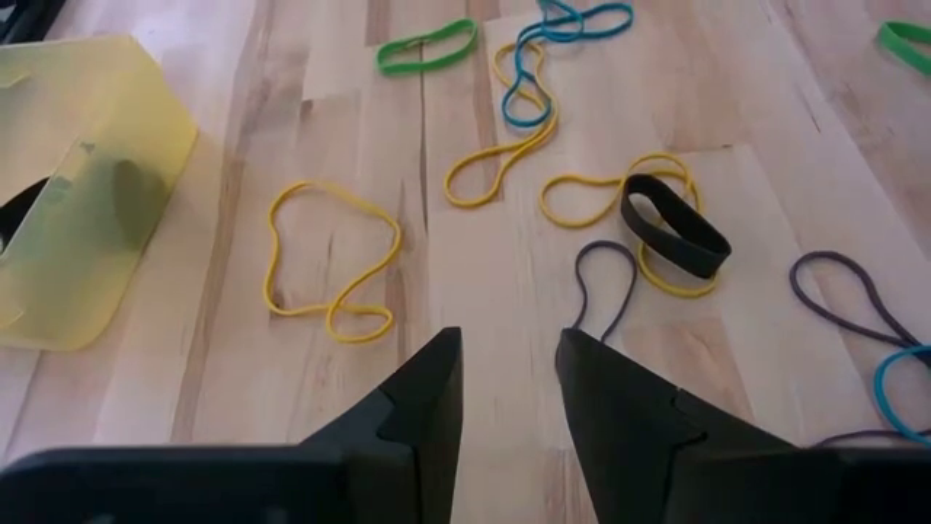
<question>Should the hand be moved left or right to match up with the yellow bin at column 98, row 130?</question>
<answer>left</answer>
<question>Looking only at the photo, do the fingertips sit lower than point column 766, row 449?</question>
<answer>no</answer>
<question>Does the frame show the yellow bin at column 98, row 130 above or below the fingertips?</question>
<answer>above</answer>
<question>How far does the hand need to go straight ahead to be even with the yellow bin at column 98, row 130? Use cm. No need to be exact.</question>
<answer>17</answer>
